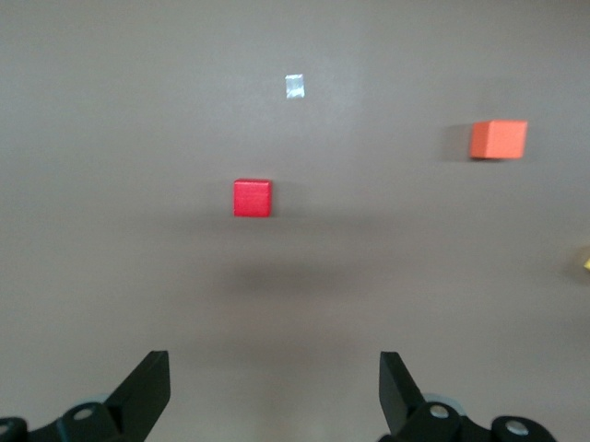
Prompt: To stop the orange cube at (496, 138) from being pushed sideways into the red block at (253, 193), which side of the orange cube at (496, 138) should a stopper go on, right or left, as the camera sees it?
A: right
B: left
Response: B

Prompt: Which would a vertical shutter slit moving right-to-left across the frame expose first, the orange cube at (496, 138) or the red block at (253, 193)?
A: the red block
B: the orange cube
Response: B

